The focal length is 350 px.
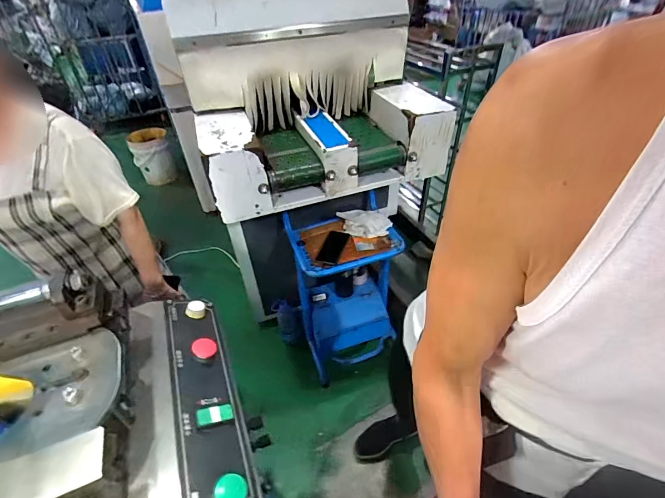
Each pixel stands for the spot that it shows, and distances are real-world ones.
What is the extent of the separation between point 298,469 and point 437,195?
4.899 ft

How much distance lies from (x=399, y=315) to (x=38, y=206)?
4.153 feet

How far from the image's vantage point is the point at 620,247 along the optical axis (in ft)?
0.578

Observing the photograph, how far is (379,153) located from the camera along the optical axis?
102.3 centimetres

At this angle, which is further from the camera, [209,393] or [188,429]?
[209,393]

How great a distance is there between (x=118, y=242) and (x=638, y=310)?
1.071 metres

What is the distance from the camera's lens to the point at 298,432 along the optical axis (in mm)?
1356

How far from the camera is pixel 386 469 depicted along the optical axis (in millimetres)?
1217

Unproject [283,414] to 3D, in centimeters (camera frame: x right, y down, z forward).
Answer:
(-19.5, 65.9, 140.2)

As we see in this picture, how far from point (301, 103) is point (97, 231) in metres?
0.687

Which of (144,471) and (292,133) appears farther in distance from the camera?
(292,133)

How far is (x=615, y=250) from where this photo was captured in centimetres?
17.9

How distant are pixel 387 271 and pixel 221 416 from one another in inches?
42.44

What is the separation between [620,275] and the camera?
0.589 ft

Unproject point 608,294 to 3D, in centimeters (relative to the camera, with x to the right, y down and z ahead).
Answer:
(14.5, 2.4, 18.5)

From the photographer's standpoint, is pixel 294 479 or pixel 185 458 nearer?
pixel 185 458

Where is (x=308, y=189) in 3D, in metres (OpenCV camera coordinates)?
(-0.069, -0.173, 1.029)

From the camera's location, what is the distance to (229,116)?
1027 mm

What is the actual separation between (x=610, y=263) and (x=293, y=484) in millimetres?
1335

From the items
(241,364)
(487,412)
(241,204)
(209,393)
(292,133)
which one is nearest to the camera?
(487,412)

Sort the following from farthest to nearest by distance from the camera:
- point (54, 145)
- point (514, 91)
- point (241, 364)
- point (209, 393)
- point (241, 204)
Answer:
1. point (241, 364)
2. point (241, 204)
3. point (54, 145)
4. point (209, 393)
5. point (514, 91)

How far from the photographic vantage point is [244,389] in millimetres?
1443

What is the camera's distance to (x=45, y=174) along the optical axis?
0.767 meters
